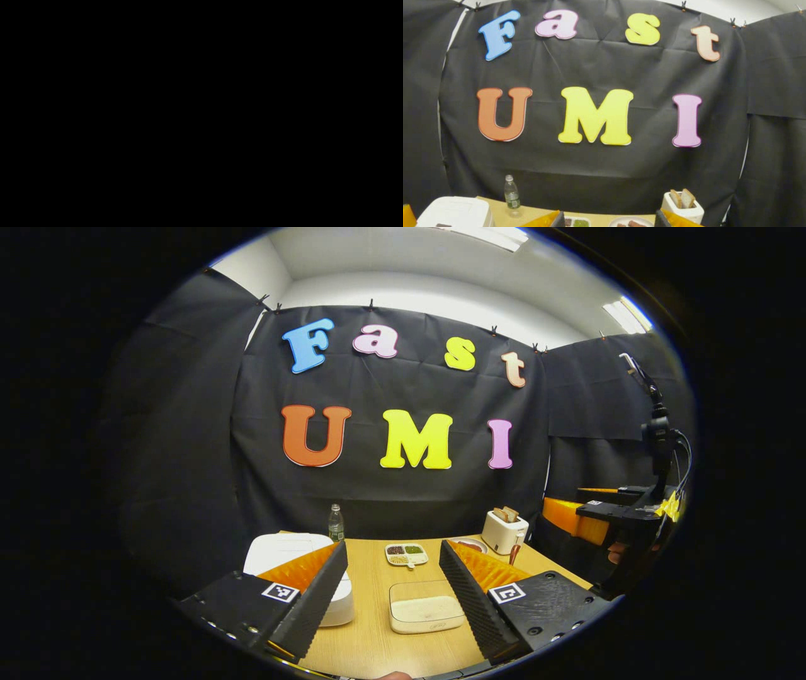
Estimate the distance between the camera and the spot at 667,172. 901 millimetres
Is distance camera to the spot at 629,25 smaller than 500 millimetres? No
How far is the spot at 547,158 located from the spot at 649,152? 514 millimetres
